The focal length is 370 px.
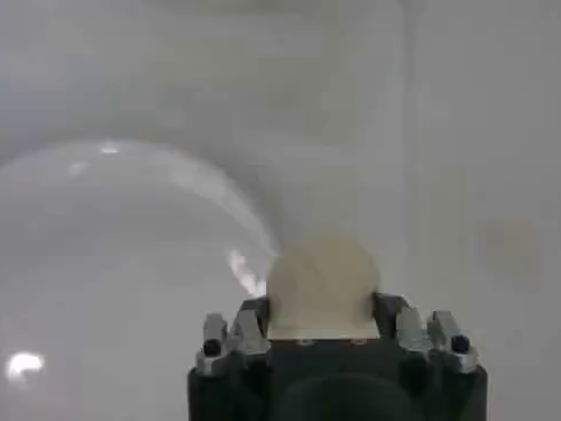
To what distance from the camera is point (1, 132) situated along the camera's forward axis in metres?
0.329

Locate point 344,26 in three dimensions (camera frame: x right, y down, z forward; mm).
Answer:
(80, -228, 462)

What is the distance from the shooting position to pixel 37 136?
337 mm

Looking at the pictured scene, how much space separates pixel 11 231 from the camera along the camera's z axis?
0.321 metres

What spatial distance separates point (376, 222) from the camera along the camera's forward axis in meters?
0.462

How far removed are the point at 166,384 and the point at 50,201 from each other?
19.7 cm

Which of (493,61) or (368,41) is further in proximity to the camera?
(493,61)

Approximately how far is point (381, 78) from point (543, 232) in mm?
356

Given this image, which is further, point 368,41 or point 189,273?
point 368,41

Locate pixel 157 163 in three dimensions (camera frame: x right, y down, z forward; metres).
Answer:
(-0.117, -0.045, 0.364)

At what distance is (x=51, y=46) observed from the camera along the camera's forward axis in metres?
0.347

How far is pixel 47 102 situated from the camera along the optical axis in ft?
1.123

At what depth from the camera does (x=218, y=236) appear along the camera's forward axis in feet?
1.266

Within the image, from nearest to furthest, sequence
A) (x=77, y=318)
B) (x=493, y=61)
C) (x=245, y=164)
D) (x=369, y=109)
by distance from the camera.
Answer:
(x=77, y=318) < (x=245, y=164) < (x=369, y=109) < (x=493, y=61)

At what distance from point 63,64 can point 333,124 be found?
0.916ft

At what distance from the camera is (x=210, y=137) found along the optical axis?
39.4 centimetres

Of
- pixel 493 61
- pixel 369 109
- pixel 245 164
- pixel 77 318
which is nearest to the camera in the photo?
pixel 77 318

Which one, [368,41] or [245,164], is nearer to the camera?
[245,164]

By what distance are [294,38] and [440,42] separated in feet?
0.725

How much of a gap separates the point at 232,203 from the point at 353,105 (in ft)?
0.654

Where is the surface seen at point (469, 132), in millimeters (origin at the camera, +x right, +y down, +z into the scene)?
(270, -112, 515)

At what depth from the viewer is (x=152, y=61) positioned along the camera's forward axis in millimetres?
377

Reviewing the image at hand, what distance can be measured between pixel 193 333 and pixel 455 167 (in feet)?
1.309
